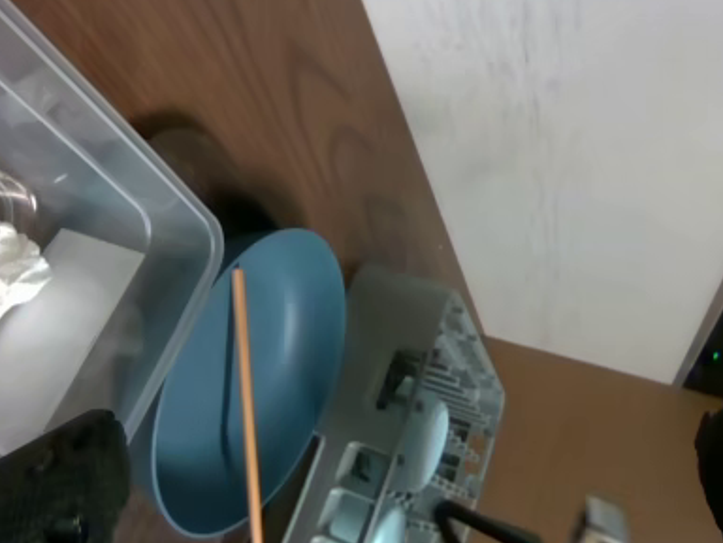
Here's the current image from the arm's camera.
The axial distance from the jaws to the blue plate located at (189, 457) is 9 inches.
From the wrist cam's viewpoint, getting the tool on the blue plate means going down.
To center on the blue plate, the arm must translate left.
